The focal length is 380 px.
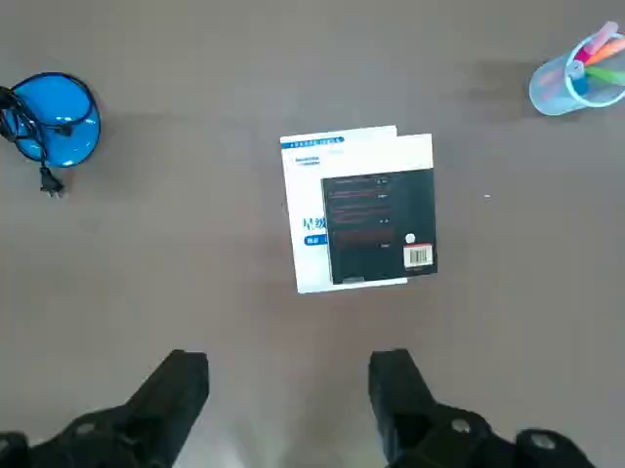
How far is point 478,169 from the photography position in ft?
1.959

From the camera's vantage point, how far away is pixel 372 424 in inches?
26.70

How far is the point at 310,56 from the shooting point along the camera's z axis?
22.47 inches

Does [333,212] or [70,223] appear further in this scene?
[70,223]

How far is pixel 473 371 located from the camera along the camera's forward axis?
2.159ft

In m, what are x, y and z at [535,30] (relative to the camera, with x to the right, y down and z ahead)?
(0.330, -0.311, 0.561)

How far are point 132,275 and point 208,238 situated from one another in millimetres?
148

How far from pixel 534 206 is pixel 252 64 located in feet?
1.638

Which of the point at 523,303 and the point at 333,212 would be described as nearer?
the point at 333,212

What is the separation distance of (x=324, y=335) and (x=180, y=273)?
0.875 feet

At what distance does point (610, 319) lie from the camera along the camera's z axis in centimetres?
63.8

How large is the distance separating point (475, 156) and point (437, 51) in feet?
0.560

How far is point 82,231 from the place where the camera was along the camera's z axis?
24.50 inches

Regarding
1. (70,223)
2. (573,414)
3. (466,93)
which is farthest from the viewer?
(573,414)

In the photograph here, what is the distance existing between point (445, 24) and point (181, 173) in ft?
1.527

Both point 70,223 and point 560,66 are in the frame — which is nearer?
point 560,66

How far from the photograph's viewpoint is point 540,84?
21.76 inches

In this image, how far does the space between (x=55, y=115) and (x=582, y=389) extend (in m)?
0.983

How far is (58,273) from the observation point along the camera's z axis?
635 mm

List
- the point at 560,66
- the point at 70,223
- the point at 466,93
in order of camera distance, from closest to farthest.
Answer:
the point at 560,66, the point at 466,93, the point at 70,223

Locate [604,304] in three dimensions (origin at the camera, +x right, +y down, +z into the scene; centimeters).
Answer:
(49.0, 11.3, 63.4)

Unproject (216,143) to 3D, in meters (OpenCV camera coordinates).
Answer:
(-0.156, -0.149, 0.595)

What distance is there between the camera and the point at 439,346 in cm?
65.0
